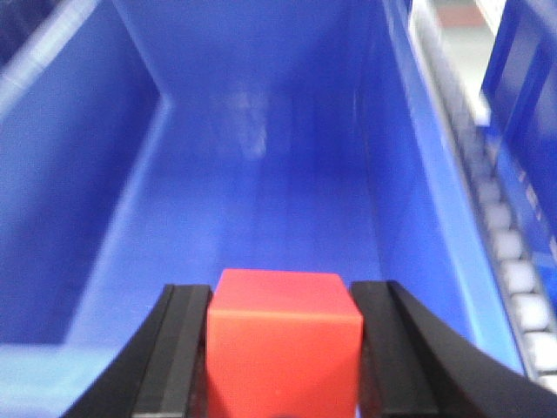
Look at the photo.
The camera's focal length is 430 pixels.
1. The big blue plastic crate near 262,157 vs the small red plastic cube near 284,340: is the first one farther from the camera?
Yep
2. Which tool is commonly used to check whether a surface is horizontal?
A spirit level.
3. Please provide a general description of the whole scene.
The view looks down into a blue plastic container with smooth, slightly reflective walls. At the bottom of the view, a red block is positioned between two dark gripper fingers. Along the right side, there is a row of pale, rounded shapes and part of another blue object.
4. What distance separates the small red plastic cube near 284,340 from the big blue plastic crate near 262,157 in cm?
45 cm
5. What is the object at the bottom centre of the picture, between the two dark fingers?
It is a red block with a cube-like shape.
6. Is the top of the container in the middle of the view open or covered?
The top of the container is open.
